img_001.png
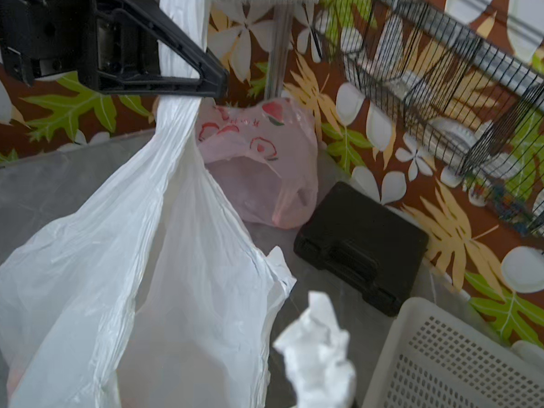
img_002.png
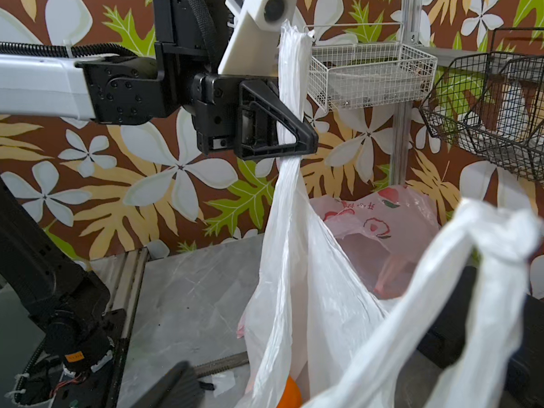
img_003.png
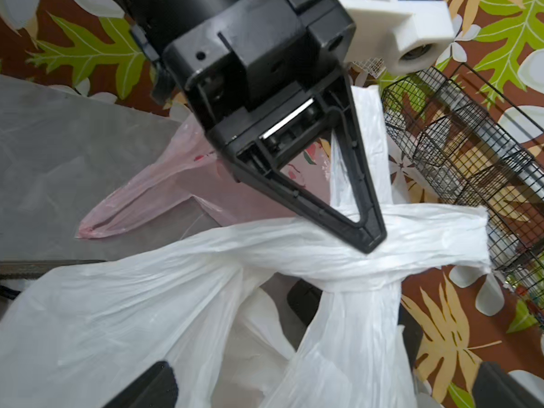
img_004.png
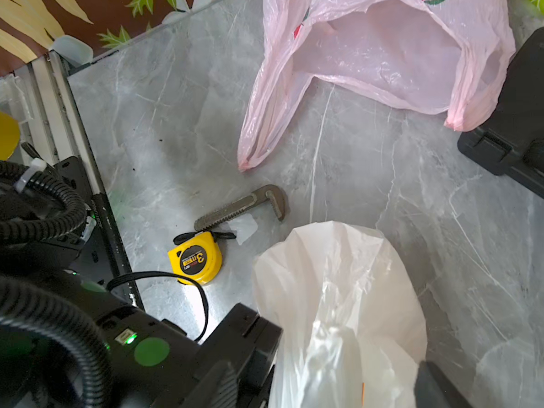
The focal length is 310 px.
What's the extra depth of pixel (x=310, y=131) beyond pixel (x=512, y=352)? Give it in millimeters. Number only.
137
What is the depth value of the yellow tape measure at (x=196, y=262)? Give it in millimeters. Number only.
406
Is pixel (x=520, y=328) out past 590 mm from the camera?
Nope
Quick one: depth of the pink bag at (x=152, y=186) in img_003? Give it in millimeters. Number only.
486
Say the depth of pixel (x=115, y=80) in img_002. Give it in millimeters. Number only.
327
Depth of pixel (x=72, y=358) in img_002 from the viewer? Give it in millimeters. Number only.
537
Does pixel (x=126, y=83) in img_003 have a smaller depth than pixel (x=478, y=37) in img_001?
Nope
